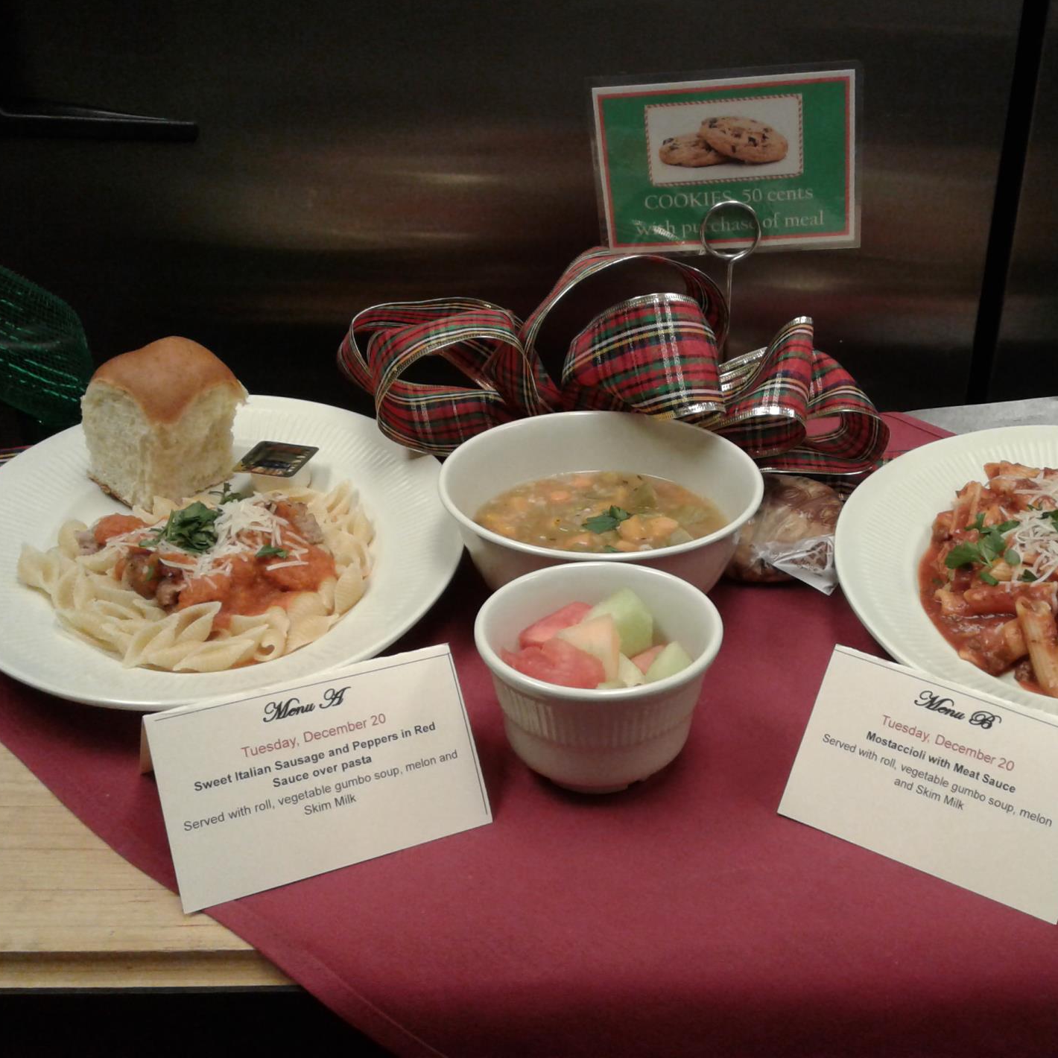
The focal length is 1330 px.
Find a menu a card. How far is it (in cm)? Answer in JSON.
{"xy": [316, 773], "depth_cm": 56.7}
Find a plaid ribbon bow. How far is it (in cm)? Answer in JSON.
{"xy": [616, 373], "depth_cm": 72.6}
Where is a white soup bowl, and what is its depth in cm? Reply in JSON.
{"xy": [600, 453], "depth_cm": 75.2}
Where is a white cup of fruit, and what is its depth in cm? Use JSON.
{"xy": [599, 669], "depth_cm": 56.0}
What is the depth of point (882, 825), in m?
0.577
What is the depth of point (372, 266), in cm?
87.5
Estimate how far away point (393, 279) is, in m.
0.881
